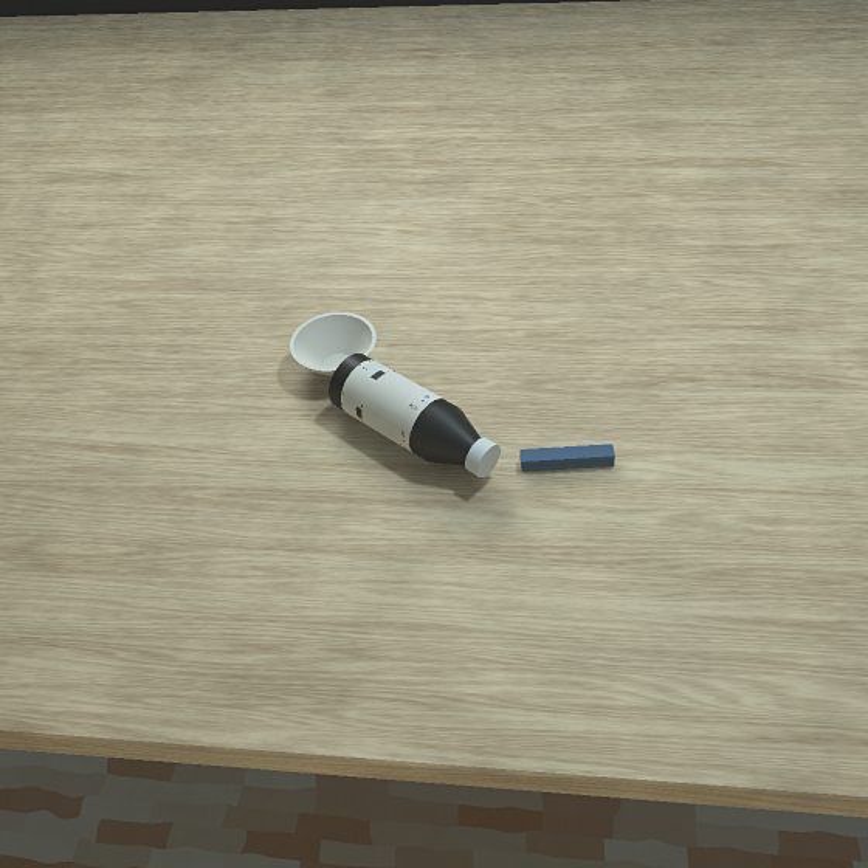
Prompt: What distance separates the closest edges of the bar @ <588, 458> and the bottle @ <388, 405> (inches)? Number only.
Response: 0.7

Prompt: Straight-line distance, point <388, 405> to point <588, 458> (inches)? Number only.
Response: 6.7

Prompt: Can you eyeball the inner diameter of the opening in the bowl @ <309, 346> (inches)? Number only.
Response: 2.9

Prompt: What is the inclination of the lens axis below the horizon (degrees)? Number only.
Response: 48

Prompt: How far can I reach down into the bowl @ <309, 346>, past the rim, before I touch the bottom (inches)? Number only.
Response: 1.2

